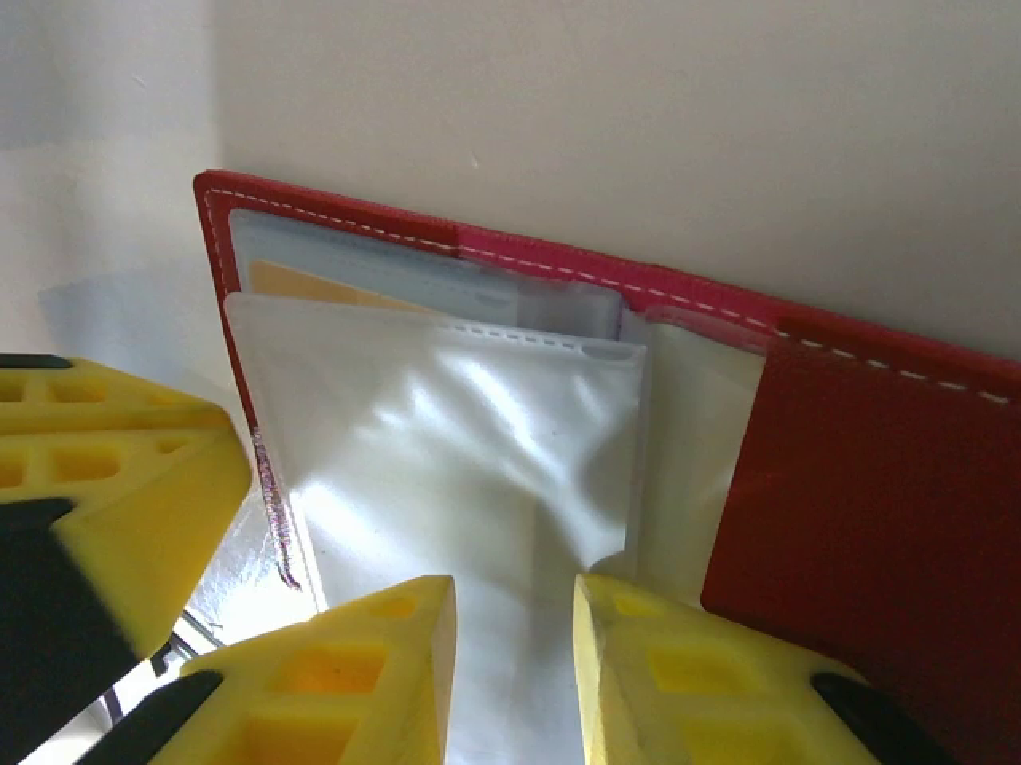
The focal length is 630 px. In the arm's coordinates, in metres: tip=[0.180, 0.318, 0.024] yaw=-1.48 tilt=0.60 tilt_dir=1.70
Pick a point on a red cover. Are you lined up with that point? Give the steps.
Red cover: at (870, 537)
Spot straight below the gripper: (537, 582)
Offset right in the image: about 0.040 m
Offset up in the image: about 0.028 m
Image right, in the arm's axes = (cos(yaw), sin(yaw)) = (cos(-1.48), sin(-1.48)) = (0.091, -0.996)
Image up, in the arm's axes = (-sin(yaw), cos(yaw)) = (0.996, 0.091)
Move = offset right * image right + offset up * image up = 0.040 * (0.091, -0.996) + 0.028 * (0.996, 0.091) = (0.032, -0.037) m
New position = tip + move = (0.180, 0.318) + (0.032, -0.037) = (0.212, 0.281) m
Length of the move = sqrt(0.032^2 + (-0.037)^2) = 0.049 m
Lined up (within 0.02 m)? 0.049 >= 0.02, so no
